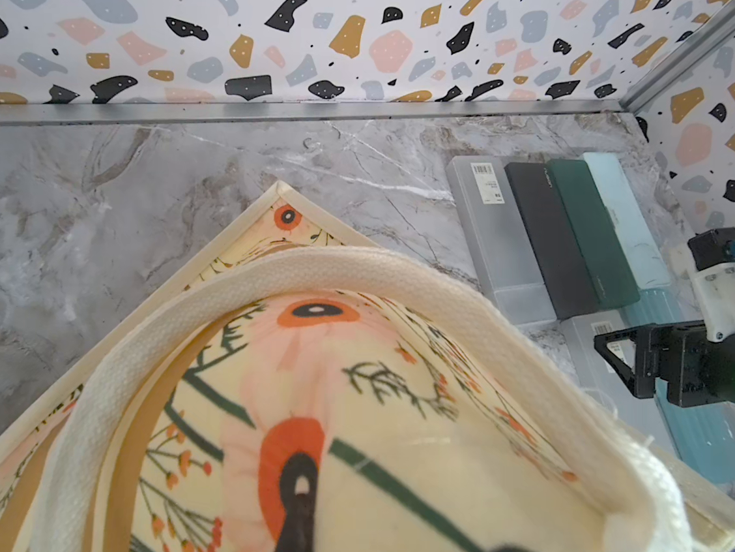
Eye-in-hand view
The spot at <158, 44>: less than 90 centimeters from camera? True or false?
True.

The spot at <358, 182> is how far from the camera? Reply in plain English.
From where the picture was taken, the spot at <358, 182> is about 52.1 centimeters away.

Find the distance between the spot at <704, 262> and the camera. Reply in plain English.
In camera coordinates, the spot at <704, 262> has a depth of 42.5 centimeters.

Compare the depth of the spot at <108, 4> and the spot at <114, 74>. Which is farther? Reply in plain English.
Ranking the spot at <108, 4> and the spot at <114, 74> by depth, the farther comes out as the spot at <114, 74>.

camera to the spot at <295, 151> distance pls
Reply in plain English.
The estimated depth of the spot at <295, 151> from the camera is 50.1 centimeters.

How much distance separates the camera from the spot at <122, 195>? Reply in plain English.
The distance from the camera to the spot at <122, 195> is 41.1 centimeters.

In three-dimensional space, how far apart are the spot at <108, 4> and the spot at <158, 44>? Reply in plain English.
The real-world distance between the spot at <108, 4> and the spot at <158, 44> is approximately 5.7 centimeters.

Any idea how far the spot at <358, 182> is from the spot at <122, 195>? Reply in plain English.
The real-world distance between the spot at <358, 182> and the spot at <122, 195> is approximately 25.6 centimeters.

